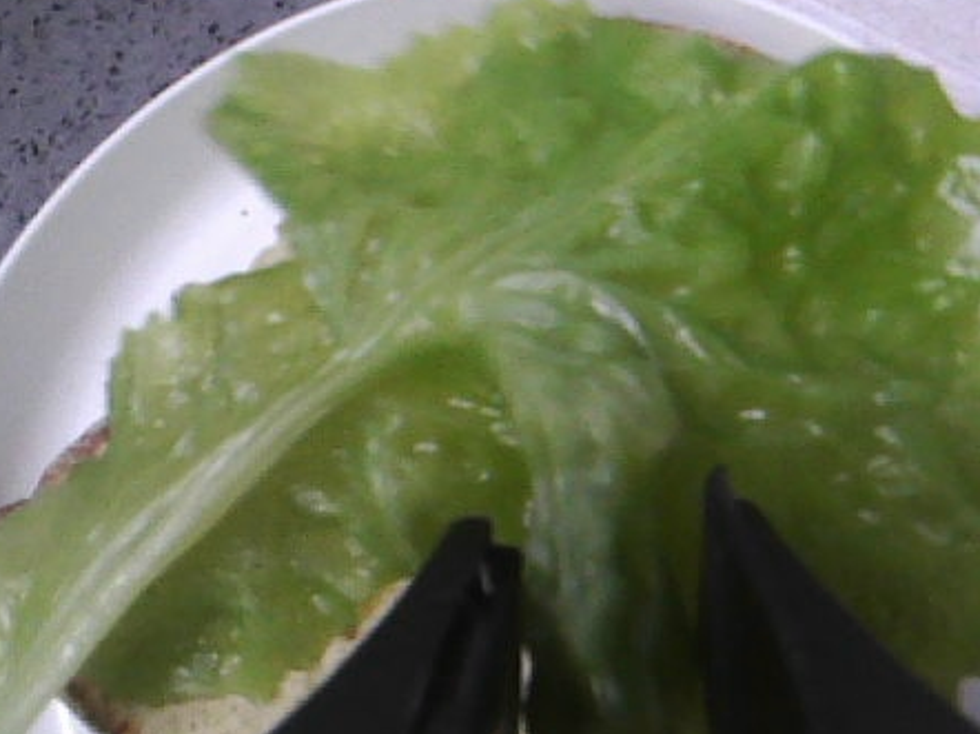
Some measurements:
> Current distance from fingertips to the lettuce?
My estimate: 41mm.
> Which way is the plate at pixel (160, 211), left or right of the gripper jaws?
Looks like left.
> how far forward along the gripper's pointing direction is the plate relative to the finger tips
Something like 82mm.
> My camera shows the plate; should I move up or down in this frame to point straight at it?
Nudge it up.
